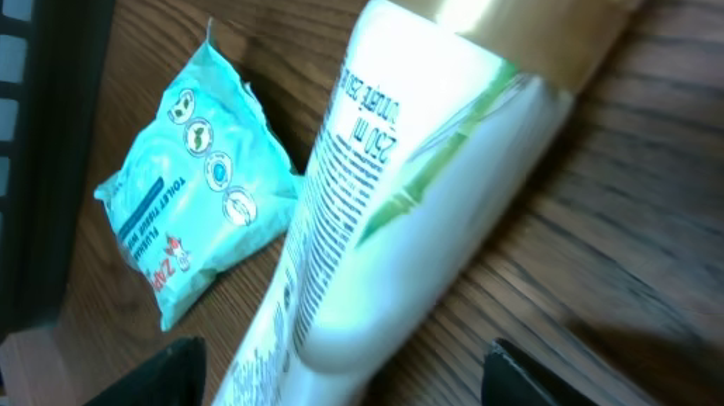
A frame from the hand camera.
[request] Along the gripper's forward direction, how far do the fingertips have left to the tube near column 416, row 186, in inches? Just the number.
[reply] 0.4
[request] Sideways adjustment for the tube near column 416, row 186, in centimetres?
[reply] right by 1.5
